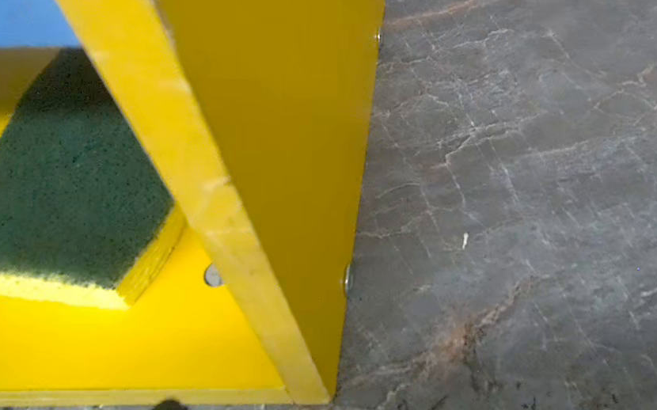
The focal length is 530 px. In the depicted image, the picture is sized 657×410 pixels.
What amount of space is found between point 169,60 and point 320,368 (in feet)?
0.353

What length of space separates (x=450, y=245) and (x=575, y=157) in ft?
0.223

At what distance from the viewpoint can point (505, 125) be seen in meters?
0.230

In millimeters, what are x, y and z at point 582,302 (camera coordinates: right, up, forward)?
(89, -33, 180)

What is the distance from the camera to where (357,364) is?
0.186m

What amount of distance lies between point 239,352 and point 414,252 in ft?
0.217

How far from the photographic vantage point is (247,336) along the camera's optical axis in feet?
0.612

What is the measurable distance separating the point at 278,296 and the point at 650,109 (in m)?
0.192

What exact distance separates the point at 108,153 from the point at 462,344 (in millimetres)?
136

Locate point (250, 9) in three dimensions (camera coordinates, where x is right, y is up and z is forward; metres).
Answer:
(-0.014, 0.033, 0.099)

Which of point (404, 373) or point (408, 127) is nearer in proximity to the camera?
point (404, 373)

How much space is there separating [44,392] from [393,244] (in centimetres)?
11.2

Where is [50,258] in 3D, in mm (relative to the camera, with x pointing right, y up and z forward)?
(-80, -13, 189)

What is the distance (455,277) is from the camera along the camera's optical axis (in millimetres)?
196

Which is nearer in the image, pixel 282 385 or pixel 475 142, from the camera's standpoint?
pixel 282 385

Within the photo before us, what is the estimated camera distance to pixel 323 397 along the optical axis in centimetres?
17.8

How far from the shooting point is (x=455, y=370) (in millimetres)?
178

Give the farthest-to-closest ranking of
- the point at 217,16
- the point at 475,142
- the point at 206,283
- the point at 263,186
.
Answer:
1. the point at 475,142
2. the point at 206,283
3. the point at 263,186
4. the point at 217,16

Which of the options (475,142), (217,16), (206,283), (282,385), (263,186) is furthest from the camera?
(475,142)

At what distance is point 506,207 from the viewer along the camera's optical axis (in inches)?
8.16

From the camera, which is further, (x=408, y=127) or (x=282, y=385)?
(x=408, y=127)

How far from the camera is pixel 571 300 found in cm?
18.1

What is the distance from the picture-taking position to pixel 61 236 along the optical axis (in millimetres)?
193
